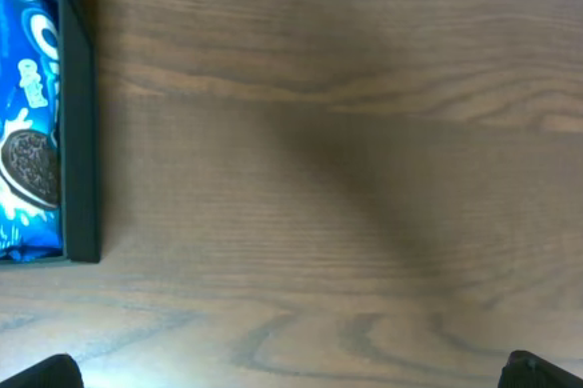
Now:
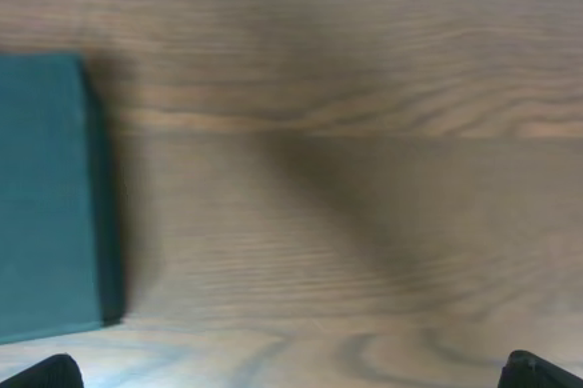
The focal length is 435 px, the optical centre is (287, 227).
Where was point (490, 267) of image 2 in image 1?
[502, 257]
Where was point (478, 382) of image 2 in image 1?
[483, 370]
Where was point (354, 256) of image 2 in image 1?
[368, 236]
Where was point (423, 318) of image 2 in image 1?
[432, 302]
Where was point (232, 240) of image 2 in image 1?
[247, 210]
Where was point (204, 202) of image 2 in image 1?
[222, 169]
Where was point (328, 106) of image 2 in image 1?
[354, 81]
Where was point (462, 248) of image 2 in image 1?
[476, 236]
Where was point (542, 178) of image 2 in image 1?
[562, 172]
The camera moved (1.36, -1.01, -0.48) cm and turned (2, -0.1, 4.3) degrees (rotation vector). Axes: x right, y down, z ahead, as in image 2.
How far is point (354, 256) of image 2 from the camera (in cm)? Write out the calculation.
Same point in image 1: (368, 236)
Lens distortion: small
With the camera's turn undone = (368, 236) rotated by (-2, 0.1, -4.3) degrees = (370, 245)
Disparity in x = 370 − 354 = 16 px
Pixels from centre = 370 − 287 = 83 px
Depth = (focal length × move right − pixels from centre × move ahead) / disparity = (435 × 1.36 − 83 × (-0.48)) / 16 = (591.6 − (-39.84)) / 16 = 631.44 / 16 = 39.5 cm
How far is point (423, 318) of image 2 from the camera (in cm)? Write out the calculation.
Same point in image 1: (432, 302)
Lens distortion: small
With the camera's turn undone = (432, 302) rotated by (-2, 0.1, -4.3) degrees = (440, 307)
Disparity in x = 440 − 423 = 17 px
Pixels from centre = 440 − 287 = 153 px
Depth = (focal length × move right − pixels from centre × move ahead) / disparity = (435 × 1.36 − 153 × (-0.48)) / 17 = (591.6 − (-73.44)) / 17 = 665.04 / 17 = 39.1 cm
